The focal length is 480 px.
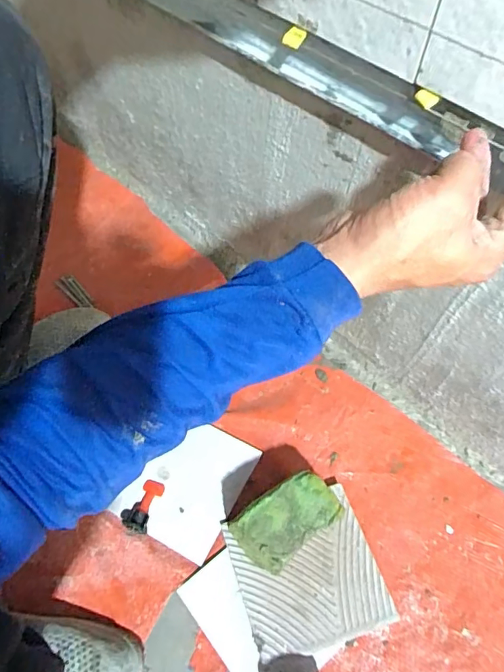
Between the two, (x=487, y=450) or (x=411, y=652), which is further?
(x=487, y=450)

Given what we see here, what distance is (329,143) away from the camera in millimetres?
460

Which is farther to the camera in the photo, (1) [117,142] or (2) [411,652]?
(1) [117,142]

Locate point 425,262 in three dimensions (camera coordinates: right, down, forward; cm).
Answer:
(9.1, -3.8, 26.3)

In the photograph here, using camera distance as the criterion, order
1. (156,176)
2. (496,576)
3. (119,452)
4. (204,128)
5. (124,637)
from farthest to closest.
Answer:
(156,176), (204,128), (496,576), (124,637), (119,452)

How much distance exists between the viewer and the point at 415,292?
49.9cm

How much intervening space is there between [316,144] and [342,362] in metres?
0.296

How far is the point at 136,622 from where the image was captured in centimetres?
49.2

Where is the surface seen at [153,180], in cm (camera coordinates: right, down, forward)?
(-16.5, -25.2, 79.5)

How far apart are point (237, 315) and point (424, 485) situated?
1.377ft

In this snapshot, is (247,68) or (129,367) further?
(247,68)

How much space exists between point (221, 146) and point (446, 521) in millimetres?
516

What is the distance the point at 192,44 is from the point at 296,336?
0.405 meters

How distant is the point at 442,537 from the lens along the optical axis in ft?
1.788

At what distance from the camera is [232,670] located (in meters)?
0.469

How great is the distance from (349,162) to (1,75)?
29.3 centimetres

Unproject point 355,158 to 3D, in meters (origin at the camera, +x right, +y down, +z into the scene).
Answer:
(0.091, -0.159, 0.449)

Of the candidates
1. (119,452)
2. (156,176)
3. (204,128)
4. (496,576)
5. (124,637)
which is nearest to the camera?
(119,452)

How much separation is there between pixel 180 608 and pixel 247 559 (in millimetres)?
91

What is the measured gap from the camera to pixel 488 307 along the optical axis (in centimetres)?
44.1

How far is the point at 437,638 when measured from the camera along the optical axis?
49.0 cm

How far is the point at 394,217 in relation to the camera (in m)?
0.255

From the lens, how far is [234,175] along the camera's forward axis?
612 mm
